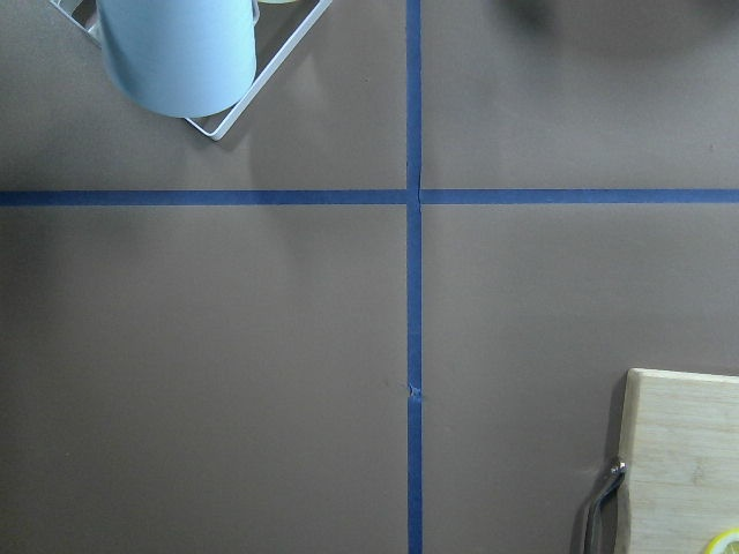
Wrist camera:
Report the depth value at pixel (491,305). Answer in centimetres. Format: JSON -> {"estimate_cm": 36.8}
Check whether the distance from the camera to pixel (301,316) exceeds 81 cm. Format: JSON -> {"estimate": false}
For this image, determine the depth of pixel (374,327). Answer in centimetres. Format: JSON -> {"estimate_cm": 36.7}
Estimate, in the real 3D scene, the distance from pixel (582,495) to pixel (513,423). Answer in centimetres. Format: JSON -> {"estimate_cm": 7.1}
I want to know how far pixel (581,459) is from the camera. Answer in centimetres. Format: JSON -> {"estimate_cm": 37.2}
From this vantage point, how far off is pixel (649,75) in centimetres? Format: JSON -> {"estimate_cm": 36.6}
